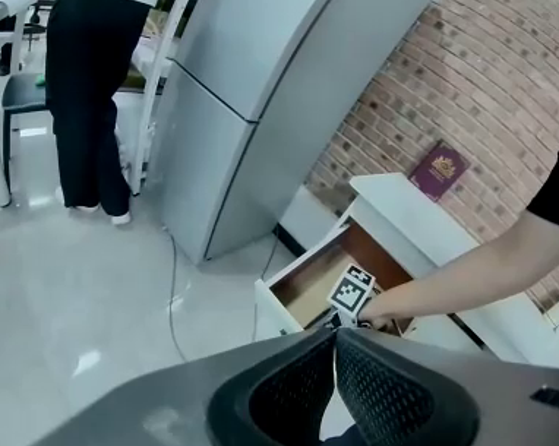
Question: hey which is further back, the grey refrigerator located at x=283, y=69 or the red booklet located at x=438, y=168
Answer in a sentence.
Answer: The red booklet is further away.

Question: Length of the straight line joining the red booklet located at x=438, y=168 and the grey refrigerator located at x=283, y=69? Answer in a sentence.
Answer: They're about 689 mm apart.

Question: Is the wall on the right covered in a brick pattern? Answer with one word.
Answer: Yes

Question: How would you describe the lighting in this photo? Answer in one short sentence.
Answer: The room is brightly lit, with light reflecting off the shiny floor.

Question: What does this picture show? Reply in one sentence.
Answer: A tilted view of a room where a person's arm reaches toward an open white drawer holding a device with black-and-white markers, near a grey refrigerator and a brick-patterned wall, while someone else stands in the background.

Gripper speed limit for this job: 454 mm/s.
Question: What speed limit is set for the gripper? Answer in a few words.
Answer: 454 mm/s

